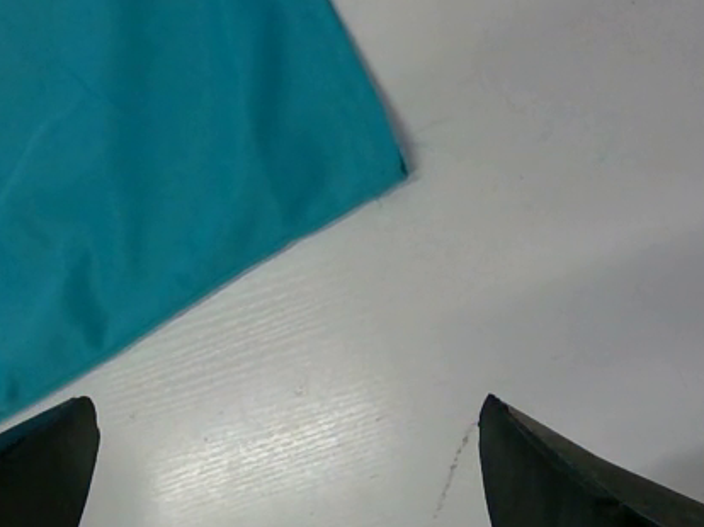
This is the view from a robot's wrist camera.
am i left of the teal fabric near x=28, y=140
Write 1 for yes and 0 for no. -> 0
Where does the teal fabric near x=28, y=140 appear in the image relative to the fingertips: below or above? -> Above.
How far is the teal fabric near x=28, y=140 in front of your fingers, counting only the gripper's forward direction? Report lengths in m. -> 0.228 meters forward.
